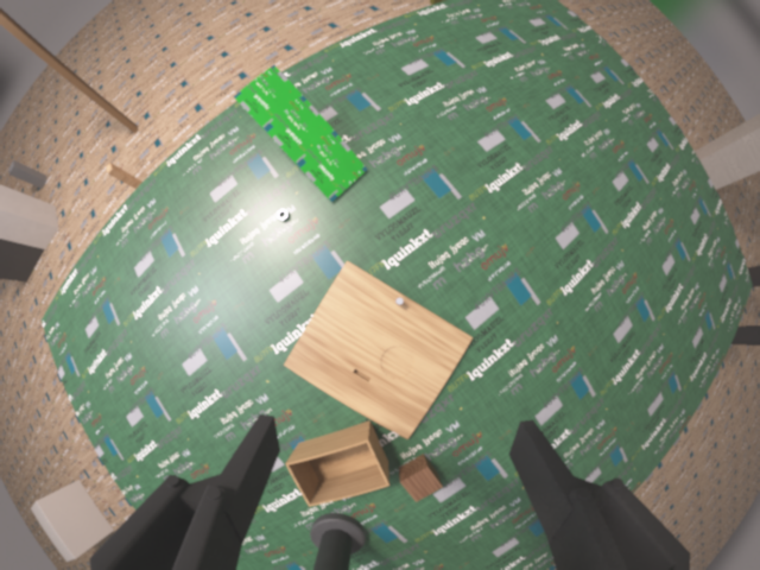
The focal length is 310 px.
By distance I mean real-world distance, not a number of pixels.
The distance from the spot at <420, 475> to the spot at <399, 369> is 15 centimetres.
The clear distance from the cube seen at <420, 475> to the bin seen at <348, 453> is 2 centimetres.
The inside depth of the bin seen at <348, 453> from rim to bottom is 7 centimetres.
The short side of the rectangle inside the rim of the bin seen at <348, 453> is 7 centimetres.
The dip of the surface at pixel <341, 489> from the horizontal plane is 90 degrees.
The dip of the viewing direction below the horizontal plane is 85 degrees.
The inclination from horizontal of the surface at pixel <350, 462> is 0 degrees.
